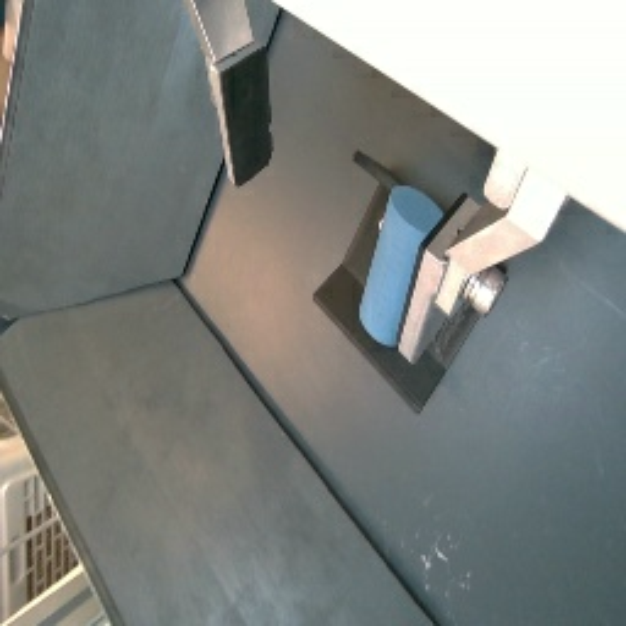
Q: Tell me how far into the scene the spot at column 328, row 289 sits, measured from the camera.
A: roughly 35.1 cm
Q: Taking depth into account, what's the distance between the spot at column 504, row 600 and the spot at column 358, row 602?
A: roughly 12.5 cm
Q: Roughly how far is the spot at column 328, row 289 from the spot at column 155, row 172 in the actual scene?
A: roughly 22.7 cm
Q: How far would I have to move to get from the spot at column 103, row 343 to the spot at column 529, row 502 in a straight line?
A: roughly 45.6 cm
Q: From this vantage point, how far off is the spot at column 358, row 602?
A: roughly 34.9 cm
Q: What's the depth to the spot at column 436, row 607?
A: roughly 34.9 cm
